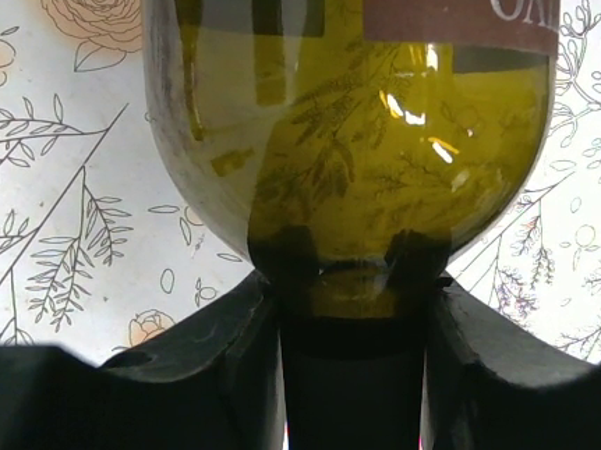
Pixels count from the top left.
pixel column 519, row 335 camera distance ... 84 mm
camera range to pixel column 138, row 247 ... 188 mm
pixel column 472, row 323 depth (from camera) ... 89 mm
